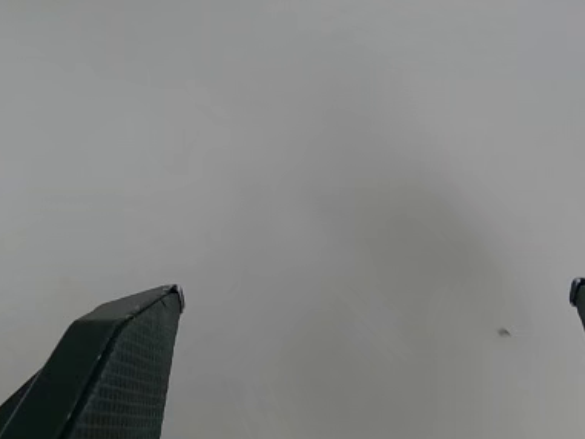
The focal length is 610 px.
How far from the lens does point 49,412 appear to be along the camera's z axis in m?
0.064

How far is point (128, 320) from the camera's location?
8.1 centimetres

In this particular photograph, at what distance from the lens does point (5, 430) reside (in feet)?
0.204

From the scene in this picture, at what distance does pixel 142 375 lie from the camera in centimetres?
8.3

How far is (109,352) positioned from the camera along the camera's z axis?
7.3 cm
